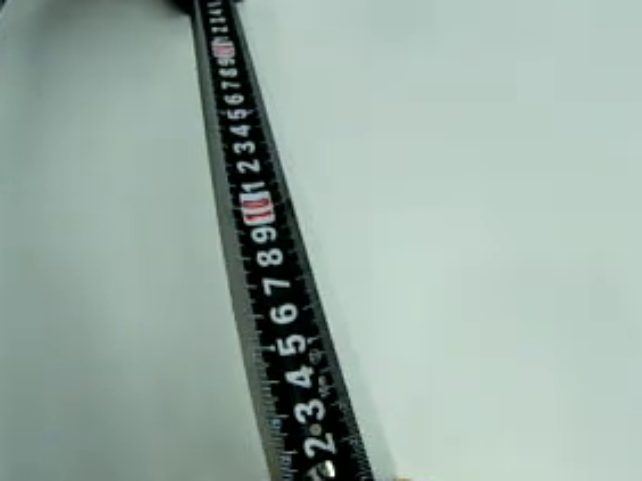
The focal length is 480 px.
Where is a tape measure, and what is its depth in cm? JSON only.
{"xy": [301, 400], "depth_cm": 13.1}
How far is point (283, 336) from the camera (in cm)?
14.2
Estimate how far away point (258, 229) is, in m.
0.162
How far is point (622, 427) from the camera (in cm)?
12.8
